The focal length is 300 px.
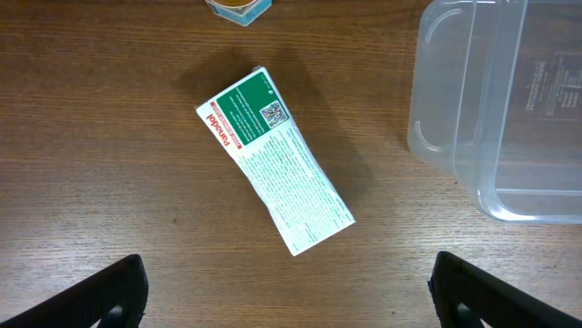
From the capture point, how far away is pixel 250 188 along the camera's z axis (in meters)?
0.226

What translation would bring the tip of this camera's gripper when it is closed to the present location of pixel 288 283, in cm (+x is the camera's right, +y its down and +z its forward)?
(-0.2, 6.5, 15.1)

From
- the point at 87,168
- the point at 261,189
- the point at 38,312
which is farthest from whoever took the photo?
the point at 87,168

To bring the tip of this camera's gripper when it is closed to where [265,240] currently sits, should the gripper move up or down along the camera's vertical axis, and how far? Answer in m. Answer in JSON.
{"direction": "down", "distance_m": 0.026}

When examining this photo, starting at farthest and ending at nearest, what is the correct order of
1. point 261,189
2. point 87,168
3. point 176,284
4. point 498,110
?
point 176,284 → point 87,168 → point 261,189 → point 498,110

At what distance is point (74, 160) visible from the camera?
8.42 inches

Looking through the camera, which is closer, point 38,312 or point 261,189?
point 38,312

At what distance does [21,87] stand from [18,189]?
2.91 inches

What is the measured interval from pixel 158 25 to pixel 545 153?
12.10 inches

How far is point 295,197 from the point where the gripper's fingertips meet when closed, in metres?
0.103

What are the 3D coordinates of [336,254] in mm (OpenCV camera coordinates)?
(36, 73, 243)

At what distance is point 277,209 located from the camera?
0.199 m

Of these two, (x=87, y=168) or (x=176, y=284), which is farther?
(x=176, y=284)

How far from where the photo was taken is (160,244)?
0.760 feet

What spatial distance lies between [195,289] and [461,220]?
0.745ft

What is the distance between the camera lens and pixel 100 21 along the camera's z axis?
0.195 m

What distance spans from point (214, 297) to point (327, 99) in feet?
0.604

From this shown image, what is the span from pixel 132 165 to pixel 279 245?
128 millimetres

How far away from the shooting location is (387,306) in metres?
0.257

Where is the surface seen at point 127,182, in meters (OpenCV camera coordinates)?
(-0.123, 0.013, 0.220)

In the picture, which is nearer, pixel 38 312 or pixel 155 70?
pixel 38 312

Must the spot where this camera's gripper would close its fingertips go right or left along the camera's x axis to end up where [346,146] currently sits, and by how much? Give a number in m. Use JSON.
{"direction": "right", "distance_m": 0.042}

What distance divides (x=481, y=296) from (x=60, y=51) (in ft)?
0.862

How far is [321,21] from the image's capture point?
203 millimetres

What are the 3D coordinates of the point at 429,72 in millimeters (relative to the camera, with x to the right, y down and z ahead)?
(101, -68, 215)

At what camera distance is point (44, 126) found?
0.208m

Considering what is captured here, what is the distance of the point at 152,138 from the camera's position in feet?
0.701
